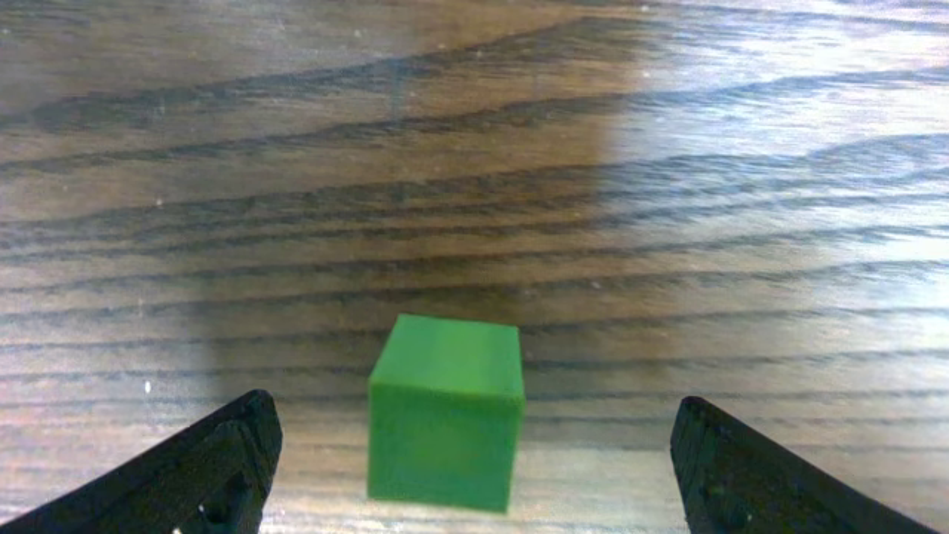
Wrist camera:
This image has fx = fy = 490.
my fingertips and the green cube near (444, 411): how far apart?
1.8 centimeters.
